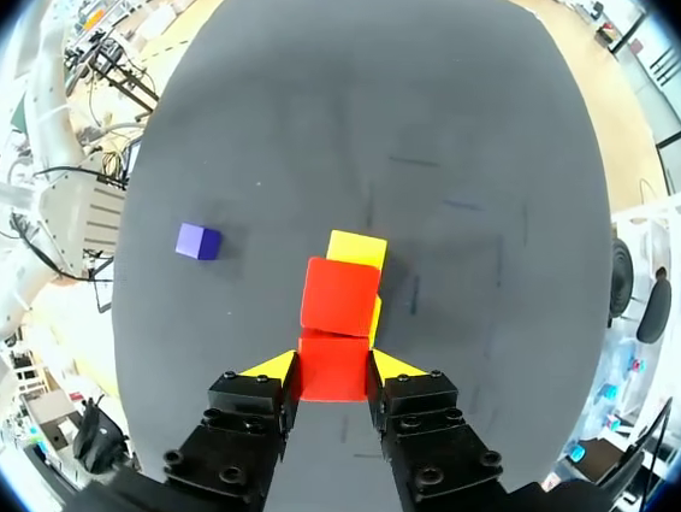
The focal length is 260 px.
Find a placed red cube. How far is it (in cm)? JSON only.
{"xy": [341, 288], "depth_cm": 10.2}
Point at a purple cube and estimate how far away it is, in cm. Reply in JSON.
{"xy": [199, 242], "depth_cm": 20.3}
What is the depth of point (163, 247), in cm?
23.9
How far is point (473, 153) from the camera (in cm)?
21.6
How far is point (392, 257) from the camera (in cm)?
21.9
